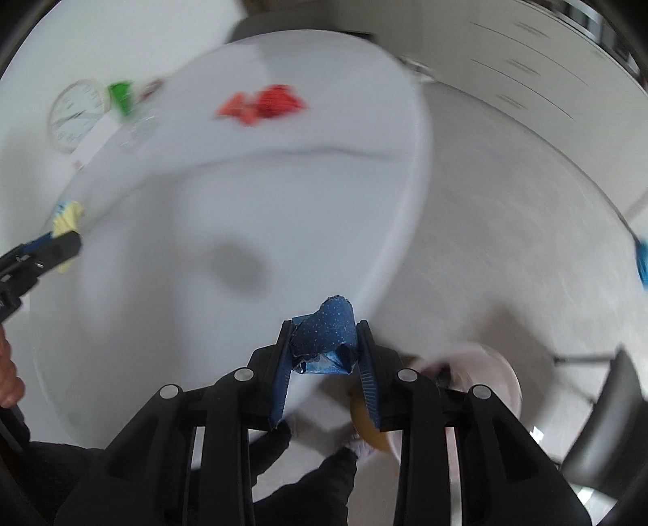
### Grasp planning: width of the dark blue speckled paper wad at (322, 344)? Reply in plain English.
Measured across, the dark blue speckled paper wad at (322, 344) comes to 2.8 cm.

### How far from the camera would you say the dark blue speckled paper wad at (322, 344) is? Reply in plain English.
The distance from the camera to the dark blue speckled paper wad at (322, 344) is 9.8 cm.

